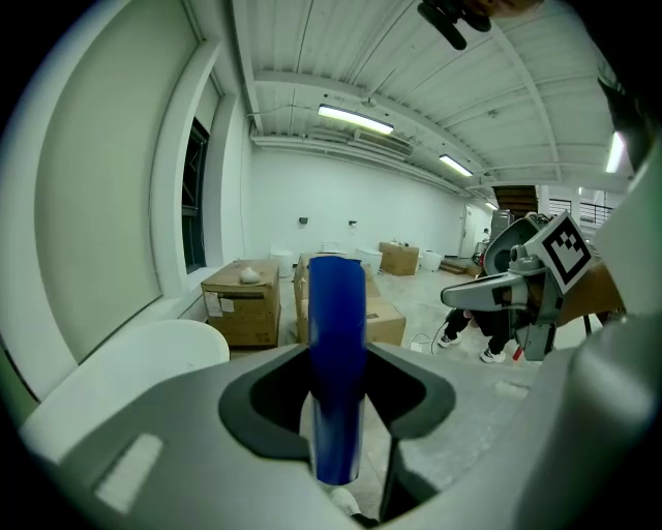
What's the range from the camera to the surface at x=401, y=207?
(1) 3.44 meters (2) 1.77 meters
(1)

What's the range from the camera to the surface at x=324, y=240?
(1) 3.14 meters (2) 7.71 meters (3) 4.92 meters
(1)

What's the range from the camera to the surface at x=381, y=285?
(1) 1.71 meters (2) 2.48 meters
(2)

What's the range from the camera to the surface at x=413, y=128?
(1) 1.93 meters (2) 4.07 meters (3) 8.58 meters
(1)

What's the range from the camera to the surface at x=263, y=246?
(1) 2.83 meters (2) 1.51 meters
(1)

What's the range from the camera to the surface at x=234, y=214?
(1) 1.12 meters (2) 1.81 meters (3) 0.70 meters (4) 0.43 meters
(2)

